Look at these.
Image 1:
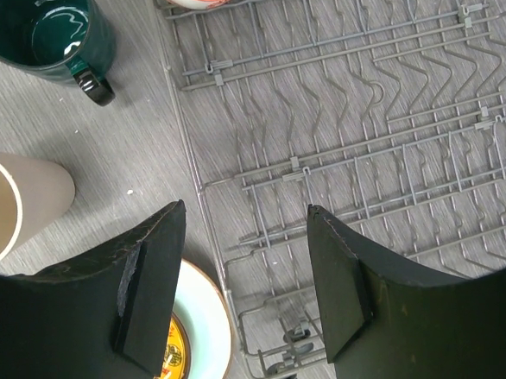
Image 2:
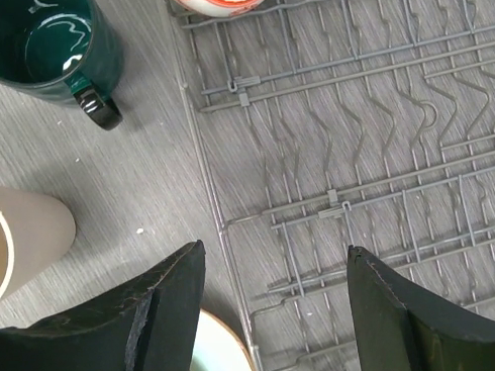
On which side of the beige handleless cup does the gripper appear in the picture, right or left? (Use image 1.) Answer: right
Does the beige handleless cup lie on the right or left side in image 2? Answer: left
